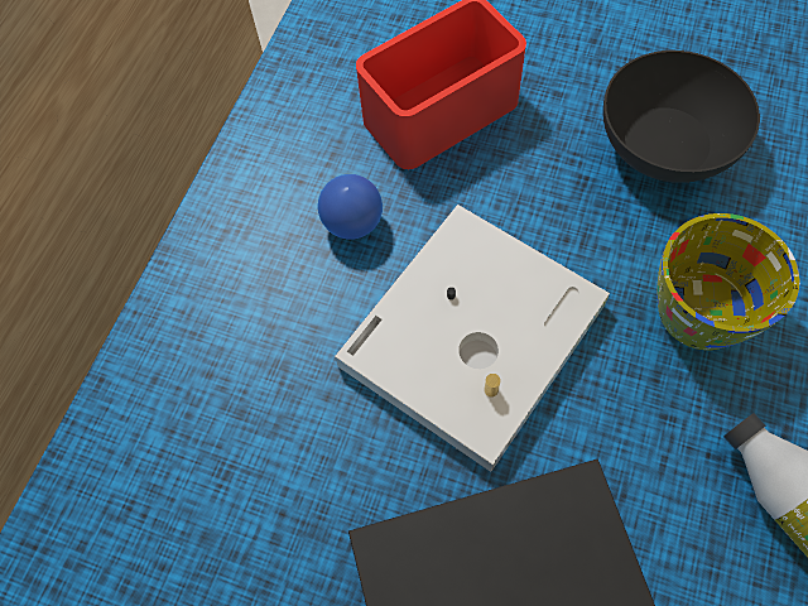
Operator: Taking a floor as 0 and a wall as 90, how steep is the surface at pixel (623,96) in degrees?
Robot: approximately 56 deg
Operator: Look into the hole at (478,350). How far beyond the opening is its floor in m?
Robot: approximately 0.018m
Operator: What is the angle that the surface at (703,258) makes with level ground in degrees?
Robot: approximately 76 deg
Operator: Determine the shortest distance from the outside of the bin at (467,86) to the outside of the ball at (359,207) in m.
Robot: approximately 0.047m
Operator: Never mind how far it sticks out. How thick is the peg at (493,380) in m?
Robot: approximately 0.012m
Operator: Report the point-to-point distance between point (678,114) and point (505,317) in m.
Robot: approximately 0.292m
